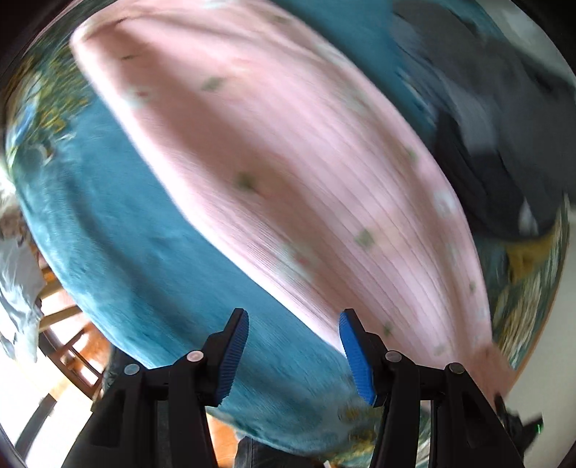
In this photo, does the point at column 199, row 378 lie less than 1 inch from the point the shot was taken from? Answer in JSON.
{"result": false}
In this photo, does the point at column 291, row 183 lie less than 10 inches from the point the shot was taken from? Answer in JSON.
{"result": true}
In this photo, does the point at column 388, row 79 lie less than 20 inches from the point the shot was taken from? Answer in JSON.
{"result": true}
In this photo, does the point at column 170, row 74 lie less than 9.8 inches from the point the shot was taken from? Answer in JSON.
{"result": true}
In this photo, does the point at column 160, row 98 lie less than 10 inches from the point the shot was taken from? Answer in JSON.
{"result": true}
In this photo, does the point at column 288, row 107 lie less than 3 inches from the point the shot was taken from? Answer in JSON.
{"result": false}
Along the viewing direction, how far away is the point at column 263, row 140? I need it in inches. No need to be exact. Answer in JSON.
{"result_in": 6}
